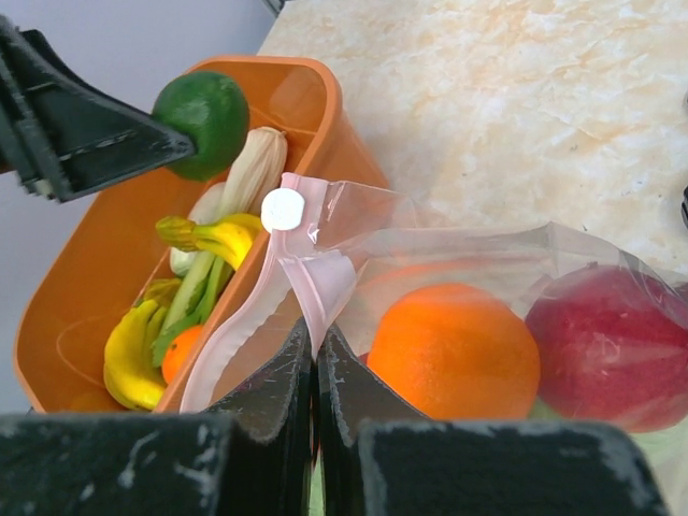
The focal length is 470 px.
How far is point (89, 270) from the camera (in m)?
0.524
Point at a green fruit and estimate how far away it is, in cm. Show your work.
Location: (200, 108)
Opposite edges: (188, 73), (219, 173)
Size in pixels = √((219 - 188)² + (173 - 73)²) = 105 px
Physical size ≈ 6.6 cm
Distance from the camera = focal length × physical size / size in pixels = 470 × 6.6 / 105 = 29.5 cm
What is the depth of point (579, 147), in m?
0.421
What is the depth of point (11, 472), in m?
0.031
